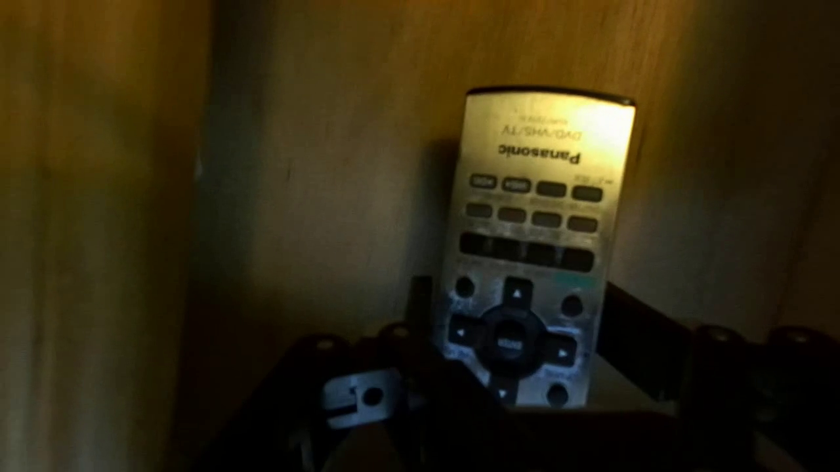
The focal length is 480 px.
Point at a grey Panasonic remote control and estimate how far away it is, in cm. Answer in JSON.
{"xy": [543, 135], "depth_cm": 12.8}
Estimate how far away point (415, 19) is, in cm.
19.2
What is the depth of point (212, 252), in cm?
22.8
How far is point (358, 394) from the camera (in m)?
0.11
